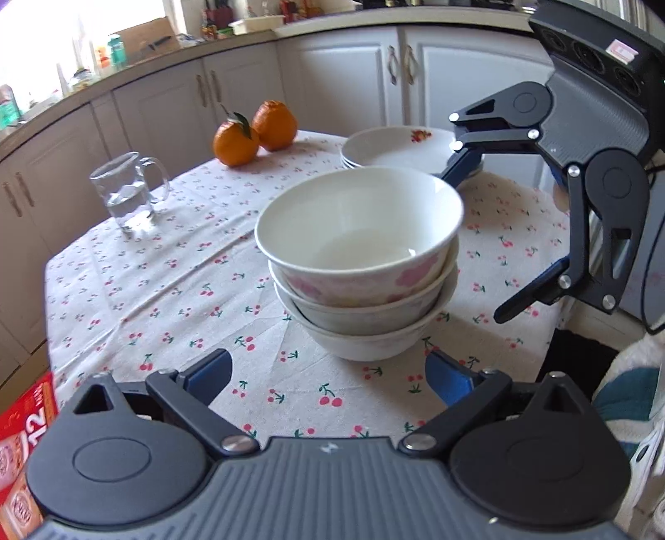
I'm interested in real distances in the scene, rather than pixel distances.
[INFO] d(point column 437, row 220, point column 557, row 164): 8 cm.
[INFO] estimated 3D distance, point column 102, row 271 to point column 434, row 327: 38 cm.
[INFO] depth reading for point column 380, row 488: 4 cm.
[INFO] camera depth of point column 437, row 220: 18 cm.
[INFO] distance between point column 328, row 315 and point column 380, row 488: 11 cm.
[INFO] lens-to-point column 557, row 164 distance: 13 cm.
